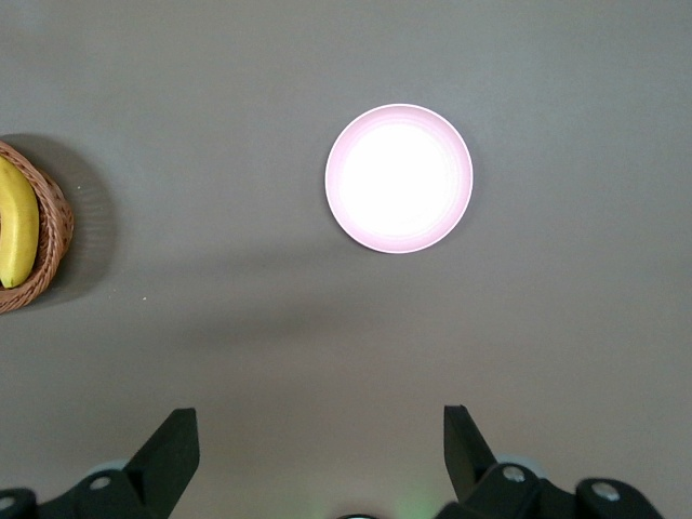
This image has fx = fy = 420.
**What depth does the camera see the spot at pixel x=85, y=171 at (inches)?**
23.4 inches

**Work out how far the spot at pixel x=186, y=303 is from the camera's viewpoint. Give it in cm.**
62.5 centimeters

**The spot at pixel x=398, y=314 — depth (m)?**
0.614 meters

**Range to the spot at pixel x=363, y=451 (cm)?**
65.6 centimeters

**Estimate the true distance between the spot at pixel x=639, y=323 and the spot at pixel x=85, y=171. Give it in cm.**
83.0 centimeters

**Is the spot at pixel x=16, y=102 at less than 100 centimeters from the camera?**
Yes

